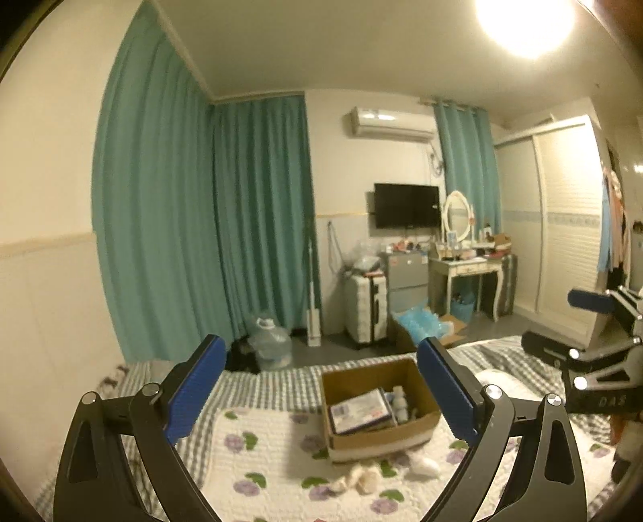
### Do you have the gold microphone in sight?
No

### Tell me the distance from the viewpoint to the brown cardboard box near <422, 432>. (in m)
If something is missing from the image, reply 'n/a'.
0.32 metres

### The spot at pixel <404, 201> or the spot at pixel <189, 418>, farther from camera?
The spot at pixel <404, 201>

### Give me the range from the camera to the spot at pixel <213, 253>. (in m)
1.91 metres

